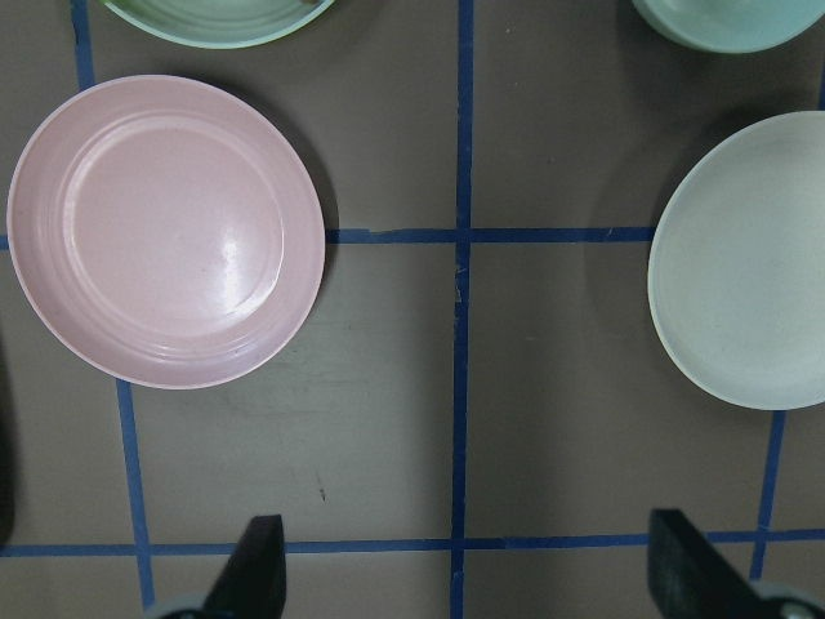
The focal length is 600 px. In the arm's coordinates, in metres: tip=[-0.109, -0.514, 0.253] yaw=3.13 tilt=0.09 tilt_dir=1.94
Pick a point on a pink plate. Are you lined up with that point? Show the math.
Pink plate: pixel (168, 225)
Spot straight below the gripper: (422, 318)
Error right in the image ~ -0.169 m
Error up in the image ~ 0.071 m
Image right, in the arm's axes = (cos(yaw), sin(yaw)) = (cos(3.13), sin(3.13)) = (-1.000, 0.012)
Image up, in the arm's axes = (-sin(yaw), cos(yaw)) = (-0.012, -1.000)
Move = error right * image right + error up * image up = -0.169 * (-1.000, 0.012) + 0.071 * (-0.012, -1.000) = (0.168, -0.073) m
New position = tip + move = (-0.109, -0.514) + (0.168, -0.073) = (0.059, -0.587) m
Length of the move = sqrt(0.168**2 + (-0.073)**2) = 0.183 m
Lined up (within 0.02 m)? 0.183 >= 0.02, so no
